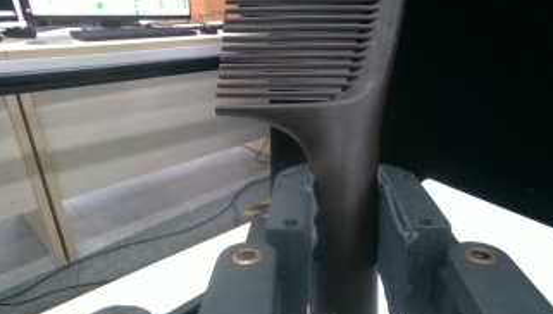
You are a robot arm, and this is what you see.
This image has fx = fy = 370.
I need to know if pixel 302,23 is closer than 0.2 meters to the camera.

Yes.

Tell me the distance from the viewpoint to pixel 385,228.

0.088 meters.

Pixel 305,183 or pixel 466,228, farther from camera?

Pixel 466,228.

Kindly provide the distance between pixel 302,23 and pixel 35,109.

1.278 meters.

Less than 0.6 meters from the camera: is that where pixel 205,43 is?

No.

